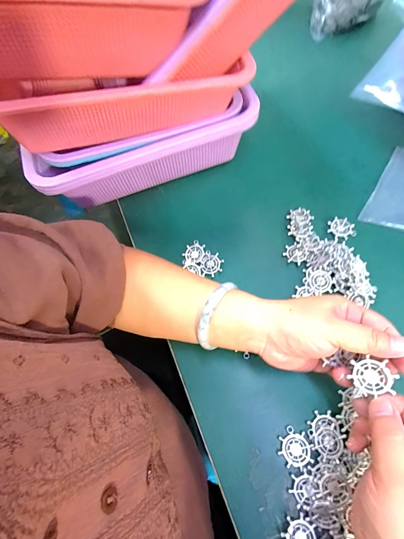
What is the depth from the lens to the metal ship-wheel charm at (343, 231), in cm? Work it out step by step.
Opposite edges: (327, 231), (355, 231)
True size parallel to the image plane: about 3.7 cm
Size in the image = 355 - 327 = 28 px
Focal length: about 280 px
Depth = focal length * true size / size in the image = 280 * 3.7 / 28 = 37.0 cm
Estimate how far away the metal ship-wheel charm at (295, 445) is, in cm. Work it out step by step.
Opposite edges: (289, 425), (289, 468)
True size parallel to the image plane: about 4.0 cm
Size in the image = 468 - 425 = 43 px
Depth = focal length * true size / size in the image = 280 * 4.0 / 43 = 26.0 cm
